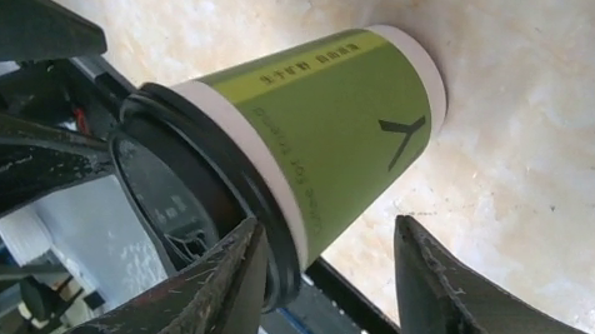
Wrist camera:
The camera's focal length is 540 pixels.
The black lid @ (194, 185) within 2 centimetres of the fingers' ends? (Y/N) N.
